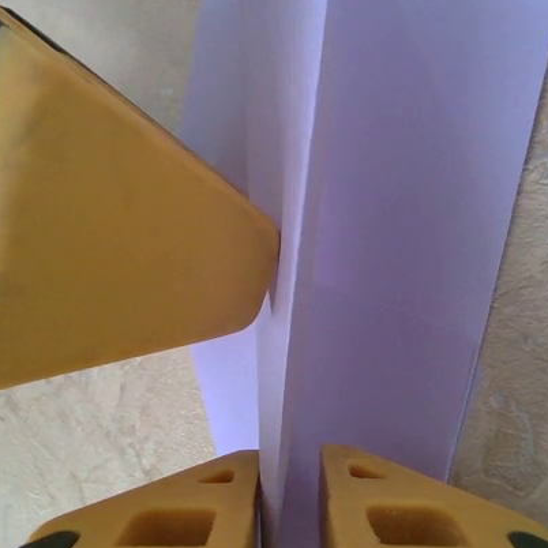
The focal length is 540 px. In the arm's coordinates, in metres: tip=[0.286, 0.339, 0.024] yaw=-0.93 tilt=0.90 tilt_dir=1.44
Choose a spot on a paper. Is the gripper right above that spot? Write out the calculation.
Paper: at (367, 83)
Spot straight below the gripper: (340, 458)
Gap right in the picture: about 0.010 m
Gap up in the picture: about 0.071 m
Picture right, in the arm's axes = (cos(yaw), sin(yaw)) = (cos(-0.93), sin(-0.93)) = (0.598, -0.802)
Picture up, in the arm's axes = (-sin(yaw), cos(yaw)) = (0.802, 0.598)
Move = gap right * picture right + gap up * picture up = 0.010 * (0.598, -0.802) + 0.071 * (0.802, 0.598) = (0.063, 0.034) m
Goal = tip + move = (0.286, 0.339) + (0.063, 0.034) = (0.349, 0.373) m
Distance to move = sqrt(0.063^2 + 0.034^2) = 0.072 m
Lined up (within 0.02 m)? 0.072 >= 0.02, so no
